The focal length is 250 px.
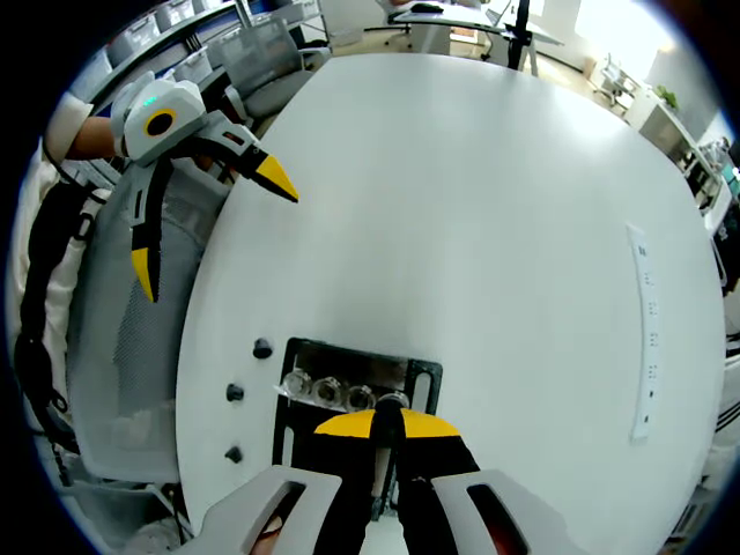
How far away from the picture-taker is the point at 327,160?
270 mm

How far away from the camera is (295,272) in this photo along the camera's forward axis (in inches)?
9.15

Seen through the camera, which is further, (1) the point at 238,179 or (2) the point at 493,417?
(1) the point at 238,179

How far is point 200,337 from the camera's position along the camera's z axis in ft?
0.736

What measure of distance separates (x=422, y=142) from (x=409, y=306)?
0.691ft

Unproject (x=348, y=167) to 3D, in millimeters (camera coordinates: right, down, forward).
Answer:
(-39, -151, 263)

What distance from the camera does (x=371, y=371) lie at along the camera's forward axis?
16.0 cm

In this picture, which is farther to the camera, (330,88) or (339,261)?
(330,88)

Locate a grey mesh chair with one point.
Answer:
[117, 348]

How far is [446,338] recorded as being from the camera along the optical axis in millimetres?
204

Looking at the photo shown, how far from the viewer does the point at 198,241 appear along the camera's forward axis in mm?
261

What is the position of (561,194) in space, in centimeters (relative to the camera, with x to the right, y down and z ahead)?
(22.8, -12.7, 23.3)

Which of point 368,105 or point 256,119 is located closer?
point 368,105

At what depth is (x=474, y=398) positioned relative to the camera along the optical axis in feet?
0.617

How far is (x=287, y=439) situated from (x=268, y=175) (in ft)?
0.775

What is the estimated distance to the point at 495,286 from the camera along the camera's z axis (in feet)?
0.695

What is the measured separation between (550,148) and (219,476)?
2.044 ft

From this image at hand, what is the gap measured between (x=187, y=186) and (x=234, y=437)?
12.39 inches
